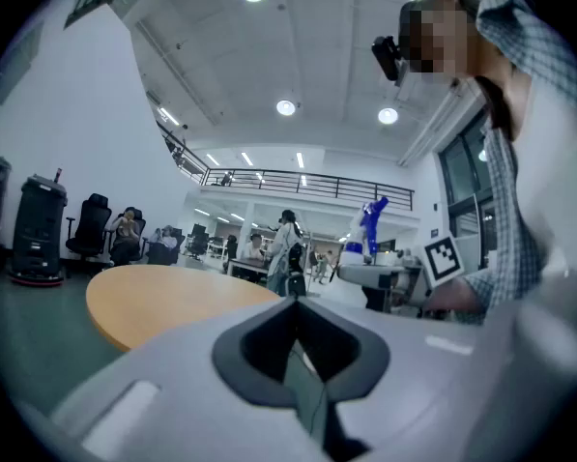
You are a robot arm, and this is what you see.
Checking the spot at x=242, y=287 against the spot at x=178, y=138, the farther from the camera turns out to be the spot at x=178, y=138.
The camera depth at the spot at x=213, y=253 is 593 cm.
The distance from the camera to the railed balcony located at x=304, y=185 is 404 cm.
The image puts the spot at x=219, y=245 at a depth of 615 cm.
The camera's distance to the spot at x=160, y=187 comes out to 204 cm.
From the lens, the spot at x=229, y=210 is about 556 cm away.
From the viewpoint of this photo, the spot at x=343, y=127 is 386 cm away.
